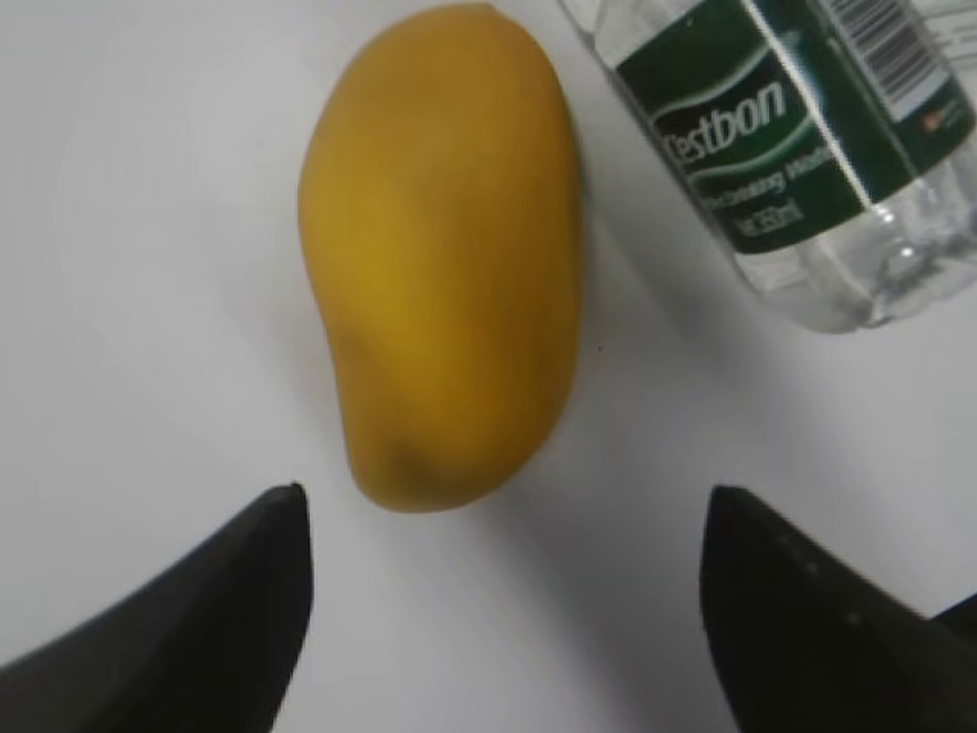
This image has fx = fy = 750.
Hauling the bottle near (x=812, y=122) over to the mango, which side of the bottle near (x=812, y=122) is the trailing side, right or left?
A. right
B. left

A.

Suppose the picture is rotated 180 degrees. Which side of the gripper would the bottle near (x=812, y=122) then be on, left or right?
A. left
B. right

A.

